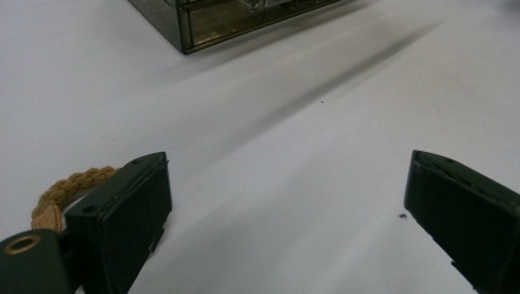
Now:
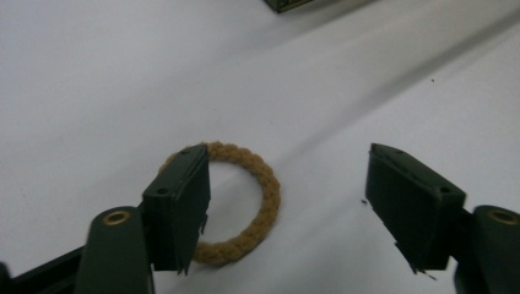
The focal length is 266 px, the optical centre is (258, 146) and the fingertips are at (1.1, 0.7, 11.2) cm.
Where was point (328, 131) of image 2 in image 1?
[224, 150]
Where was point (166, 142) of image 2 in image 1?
[57, 172]
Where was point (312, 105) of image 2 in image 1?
[210, 129]
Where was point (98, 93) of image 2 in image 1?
out of view
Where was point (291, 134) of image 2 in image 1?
[188, 155]
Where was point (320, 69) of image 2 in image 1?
[221, 98]
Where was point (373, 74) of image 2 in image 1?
[269, 99]
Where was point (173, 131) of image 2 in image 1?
[65, 161]
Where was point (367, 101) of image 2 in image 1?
[262, 122]
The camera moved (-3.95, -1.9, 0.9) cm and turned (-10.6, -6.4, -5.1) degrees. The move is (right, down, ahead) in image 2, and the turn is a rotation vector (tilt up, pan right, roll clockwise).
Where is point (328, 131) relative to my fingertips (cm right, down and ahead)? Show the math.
Match in image 1: (224, 150)
Lens distortion: small
Corrected for the turn = (224, 150) rotated by (10.6, 6.4, 5.1) degrees = (256, 99)
Parallax in x = 256 − 328 = -72 px
Pixels from centre = 256 − 258 = -2 px
Depth = (focal length × move right − pixels from centre × move ahead) ÷ parallax = (266 × (-3.95) − (-2) × 0.9) ÷ (-72) = (-1050.7 − (-1.8)) ÷ (-72) = -1048.9 ÷ (-72) = 14.6 cm
Right of the camera = (x − centre x) × depth ÷ focal length = (328 − 258) × 14.6 ÷ 266 = 3.8 cm
Down from the camera = (y − centre y) × depth ÷ focal length = (131 − 146) × 14.6 ÷ 266 = -0.8 cm
From the fingertips = (right, down, depth) − fingertips = (3.8, -0.8, 14.6) − (1.1, 0.7, 11.2) = (2.7, -1.5, 3.4) cm
Would closing now pinch that exact spot? no
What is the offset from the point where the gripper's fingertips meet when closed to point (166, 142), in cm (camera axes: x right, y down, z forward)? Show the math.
Match in image 1: (57, 172)
Lens distortion: small
Corrected for the turn = (57, 172) rotated by (10.6, 6.4, 5.1) degrees = (100, 107)
Parallax in x = 100 − 166 = -66 px
Pixels from centre = 100 − 258 = -158 px
Depth = (focal length × move right − pixels from centre × move ahead) ÷ parallax = (266 × (-3.95) − (-158) × 0.9) ÷ (-66) = (-1050.7 − (-142.2)) ÷ (-66) = -908.5 ÷ (-66) = 13.8 cm
Right of the camera = (x − centre x) × depth ÷ focal length = (166 − 258) × 13.8 ÷ 266 = -4.8 cm
Down from the camera = (y − centre y) × depth ÷ focal length = (142 − 146) × 13.8 ÷ 266 = -0.2 cm
From the fingertips = (right, down, depth) − fingertips = (-4.8, -0.2, 13.8) − (1.1, 0.7, 11.2) = (-5.9, -0.9, 2.6) cm
Would closing now pinch that exact spot? no
